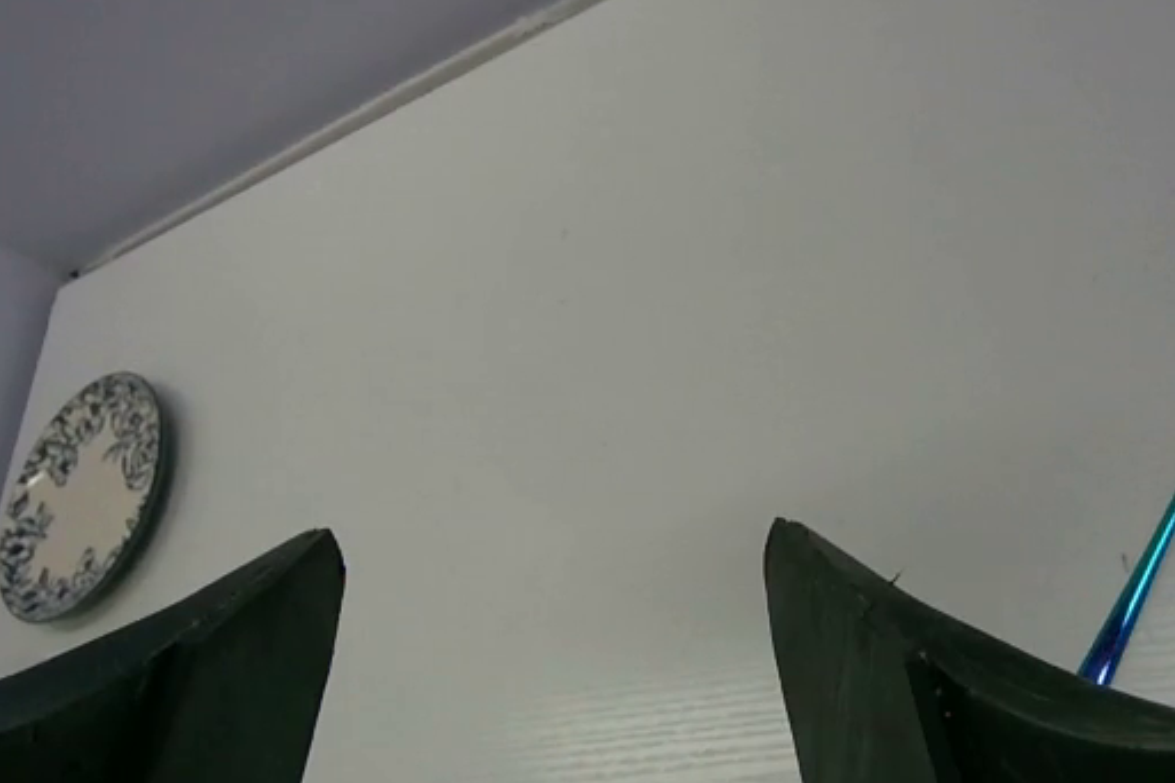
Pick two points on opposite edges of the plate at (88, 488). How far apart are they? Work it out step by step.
Actual span ≈ 21.3 cm
Edge pixels: (33, 621), (137, 377)
Span in the image = √((137 − 33)² + (621 − 377)²) = 265 px
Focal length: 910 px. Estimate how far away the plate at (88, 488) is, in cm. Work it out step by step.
Distance = focal length × actual span / span in the image = 910 × 21.3 / 265 = 73.1 cm
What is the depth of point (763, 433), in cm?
44.0
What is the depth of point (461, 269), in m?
0.61
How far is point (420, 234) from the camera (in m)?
0.65
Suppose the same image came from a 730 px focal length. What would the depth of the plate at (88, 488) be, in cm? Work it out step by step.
Distance = focal length × actual span / span in the image = 730 × 21.3 / 265 = 58.7 cm
